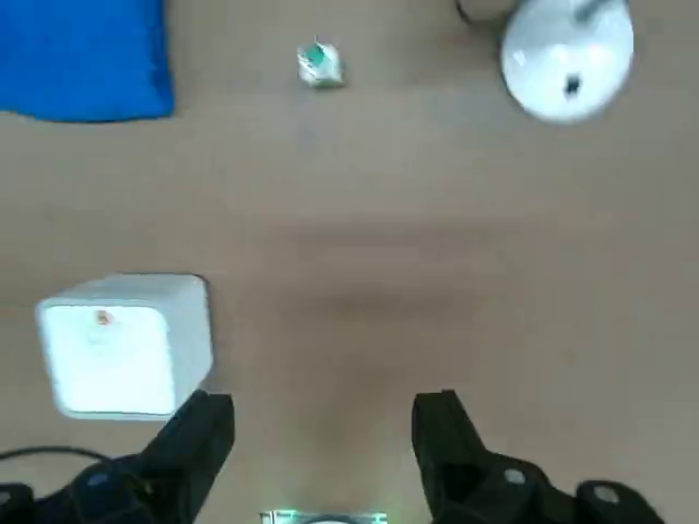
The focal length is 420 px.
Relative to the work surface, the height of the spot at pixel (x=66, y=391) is 12.6 centimetres.
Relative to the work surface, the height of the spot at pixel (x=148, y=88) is 2.9 centimetres.
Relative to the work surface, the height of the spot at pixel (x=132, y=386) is 12.4 centimetres.
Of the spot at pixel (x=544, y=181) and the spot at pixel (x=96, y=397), the spot at pixel (x=544, y=181) is lower.
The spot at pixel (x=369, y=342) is 0.0 centimetres above the work surface.
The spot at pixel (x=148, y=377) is 12.4 centimetres above the work surface.
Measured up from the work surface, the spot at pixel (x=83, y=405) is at 12.6 centimetres.
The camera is 52.9 centimetres above the work surface.
